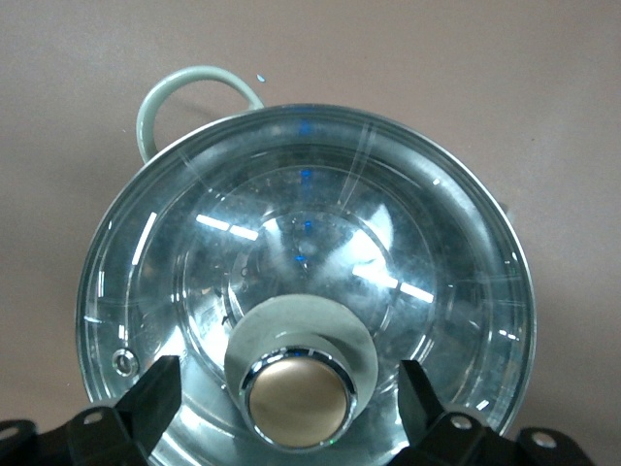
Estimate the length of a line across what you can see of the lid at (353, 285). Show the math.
Physical span ≈ 22.6 cm
Opposite edges: (81, 285), (531, 285)
Apparent span = 531 − 81 = 450 px
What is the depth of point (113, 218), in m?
0.186
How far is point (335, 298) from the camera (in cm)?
23.3
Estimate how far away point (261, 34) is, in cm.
30.4
